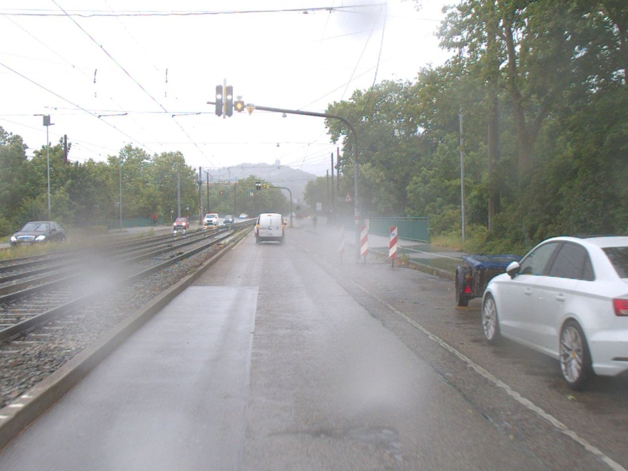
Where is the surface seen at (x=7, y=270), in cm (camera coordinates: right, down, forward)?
(-916, 102, 2350)

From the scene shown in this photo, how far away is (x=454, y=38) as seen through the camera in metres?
25.4

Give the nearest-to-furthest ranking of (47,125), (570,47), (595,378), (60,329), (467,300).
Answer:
(595,378), (60,329), (467,300), (570,47), (47,125)

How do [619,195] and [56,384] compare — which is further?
[619,195]

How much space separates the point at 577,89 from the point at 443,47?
4393 millimetres

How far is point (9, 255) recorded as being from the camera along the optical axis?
2849cm

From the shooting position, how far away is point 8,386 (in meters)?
6.81

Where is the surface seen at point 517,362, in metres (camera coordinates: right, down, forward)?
(2.20, 1.31, 8.72)

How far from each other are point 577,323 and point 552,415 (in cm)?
155

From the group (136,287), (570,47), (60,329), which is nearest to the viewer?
(60,329)

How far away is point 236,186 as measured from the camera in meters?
31.2

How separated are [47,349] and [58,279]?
11579 mm

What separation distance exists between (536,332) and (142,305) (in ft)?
22.5

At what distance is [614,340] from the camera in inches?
276

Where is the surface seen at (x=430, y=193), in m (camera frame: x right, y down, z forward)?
(6.94, -2.39, 47.73)

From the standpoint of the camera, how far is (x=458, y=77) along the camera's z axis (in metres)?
32.0

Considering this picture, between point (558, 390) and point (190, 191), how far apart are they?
24929 millimetres

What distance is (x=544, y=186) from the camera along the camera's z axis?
1039 inches

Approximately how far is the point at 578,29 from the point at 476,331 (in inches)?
399

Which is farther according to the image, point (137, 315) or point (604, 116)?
point (604, 116)

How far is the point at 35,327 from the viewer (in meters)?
10.7

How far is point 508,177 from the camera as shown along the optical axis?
3287 centimetres

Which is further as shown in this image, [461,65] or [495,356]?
[461,65]
